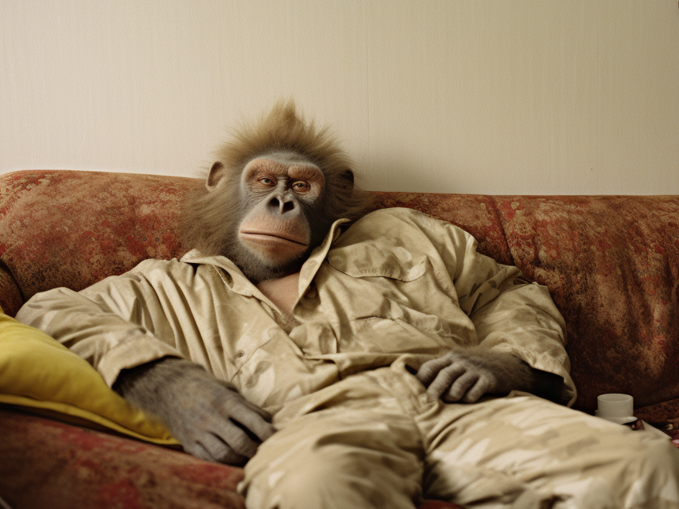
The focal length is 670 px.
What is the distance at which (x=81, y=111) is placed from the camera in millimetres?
2128

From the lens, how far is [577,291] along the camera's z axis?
1.79 metres

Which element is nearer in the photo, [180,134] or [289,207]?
[289,207]

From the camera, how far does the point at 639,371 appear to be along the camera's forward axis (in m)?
1.74

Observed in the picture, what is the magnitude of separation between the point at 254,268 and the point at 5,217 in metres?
0.66

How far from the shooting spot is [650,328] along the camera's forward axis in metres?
1.77

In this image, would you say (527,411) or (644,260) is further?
(644,260)

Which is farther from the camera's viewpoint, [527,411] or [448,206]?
[448,206]

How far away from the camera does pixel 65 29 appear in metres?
2.11

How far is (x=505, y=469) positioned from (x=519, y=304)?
612 millimetres

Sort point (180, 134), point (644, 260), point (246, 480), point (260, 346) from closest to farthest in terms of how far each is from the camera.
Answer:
point (246, 480) → point (260, 346) → point (644, 260) → point (180, 134)

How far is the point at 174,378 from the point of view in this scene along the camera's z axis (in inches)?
50.3

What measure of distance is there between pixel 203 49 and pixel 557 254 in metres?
1.23

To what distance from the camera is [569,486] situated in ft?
3.34

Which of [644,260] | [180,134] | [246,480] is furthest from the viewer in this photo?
[180,134]

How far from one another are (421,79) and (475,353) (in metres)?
1.04

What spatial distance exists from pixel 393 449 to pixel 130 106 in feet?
4.77

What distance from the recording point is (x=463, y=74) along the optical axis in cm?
210

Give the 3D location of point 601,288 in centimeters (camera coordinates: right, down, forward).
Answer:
(72, 9, 178)

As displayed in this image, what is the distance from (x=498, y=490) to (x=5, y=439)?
0.75m

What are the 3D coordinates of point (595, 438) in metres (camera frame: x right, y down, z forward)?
(0.42, 0.30, 1.06)

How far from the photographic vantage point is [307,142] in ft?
6.11

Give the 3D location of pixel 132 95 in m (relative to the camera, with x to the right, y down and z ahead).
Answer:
(-0.62, -0.48, 2.13)
